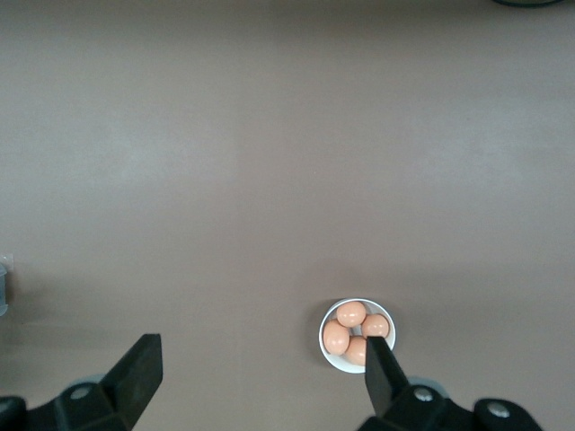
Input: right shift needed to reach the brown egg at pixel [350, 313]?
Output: Yep.
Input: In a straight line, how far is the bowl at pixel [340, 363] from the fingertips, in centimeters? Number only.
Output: 41.9
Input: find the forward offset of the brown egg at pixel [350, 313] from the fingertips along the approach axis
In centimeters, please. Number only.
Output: 35.4
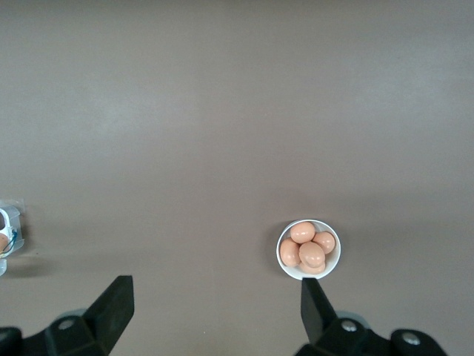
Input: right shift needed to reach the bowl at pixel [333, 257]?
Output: Yep.
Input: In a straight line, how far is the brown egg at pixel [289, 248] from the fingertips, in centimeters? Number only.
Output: 38.8
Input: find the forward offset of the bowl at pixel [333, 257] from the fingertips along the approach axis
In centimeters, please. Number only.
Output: 35.5
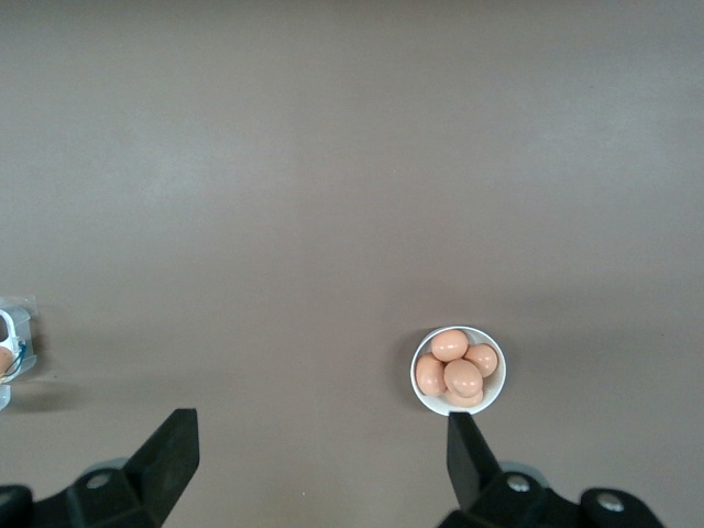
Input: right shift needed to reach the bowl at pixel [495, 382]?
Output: Yep.
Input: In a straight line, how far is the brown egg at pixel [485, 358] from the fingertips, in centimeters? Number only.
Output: 40.5
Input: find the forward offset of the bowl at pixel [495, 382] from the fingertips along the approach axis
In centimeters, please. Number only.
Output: 35.5
